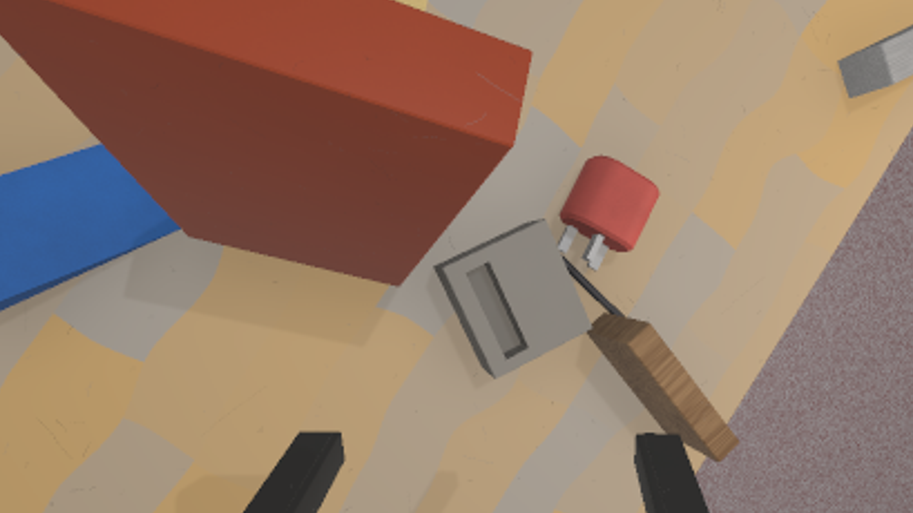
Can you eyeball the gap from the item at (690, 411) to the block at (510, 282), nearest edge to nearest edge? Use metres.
0.010
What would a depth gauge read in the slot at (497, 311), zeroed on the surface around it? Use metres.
0.016
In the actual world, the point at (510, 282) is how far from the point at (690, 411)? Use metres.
0.120
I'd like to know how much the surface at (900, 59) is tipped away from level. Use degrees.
1
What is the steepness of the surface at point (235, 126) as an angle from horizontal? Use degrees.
79
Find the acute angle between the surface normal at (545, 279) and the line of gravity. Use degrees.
0
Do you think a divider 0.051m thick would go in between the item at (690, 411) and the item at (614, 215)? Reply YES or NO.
NO
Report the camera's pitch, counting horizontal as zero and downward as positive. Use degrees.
81
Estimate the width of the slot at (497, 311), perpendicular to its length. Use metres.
0.014
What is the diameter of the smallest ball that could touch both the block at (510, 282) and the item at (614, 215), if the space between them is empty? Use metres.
0.008
